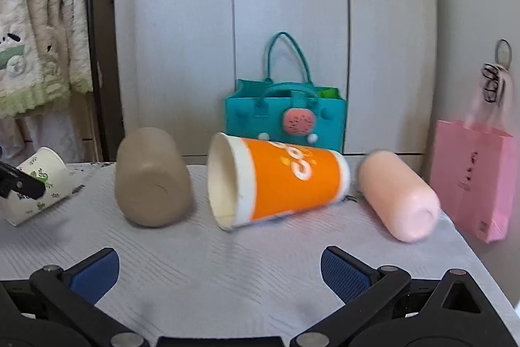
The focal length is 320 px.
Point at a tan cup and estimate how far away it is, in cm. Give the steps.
Position in the image: (151, 178)
Edge pixels: (114, 182), (188, 172)
Size in the image = sqrt((188 - 114)**2 + (182 - 172)**2) = 75 px
Real size ~ 7.1 cm
Distance = focal length * real size / size in the image = 320 * 7.1 / 75 = 30.3 cm
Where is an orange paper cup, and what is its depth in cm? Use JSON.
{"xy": [277, 180], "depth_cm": 27.9}
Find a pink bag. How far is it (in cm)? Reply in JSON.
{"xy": [476, 176], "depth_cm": 61.0}
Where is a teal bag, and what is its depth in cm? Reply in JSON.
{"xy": [284, 121], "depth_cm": 71.9}
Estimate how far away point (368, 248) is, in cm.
26.7
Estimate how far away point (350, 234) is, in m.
0.288
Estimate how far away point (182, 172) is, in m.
0.289
